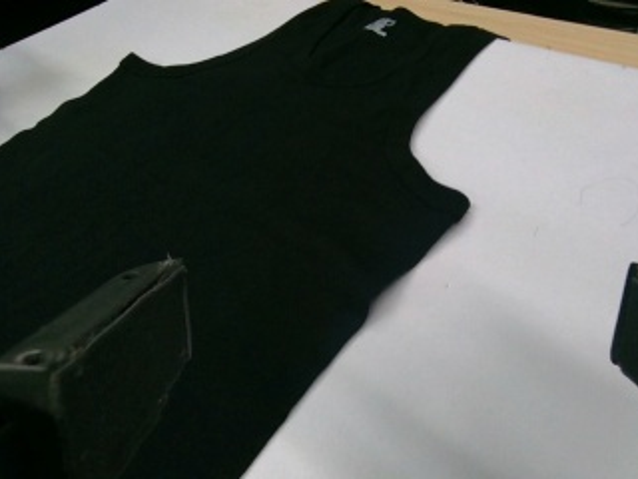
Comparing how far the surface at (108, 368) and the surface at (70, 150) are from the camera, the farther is the surface at (70, 150).
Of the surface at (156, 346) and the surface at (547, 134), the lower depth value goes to the surface at (156, 346).
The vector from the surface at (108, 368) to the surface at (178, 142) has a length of 11.8 inches.
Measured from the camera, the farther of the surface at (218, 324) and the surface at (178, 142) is the surface at (178, 142).
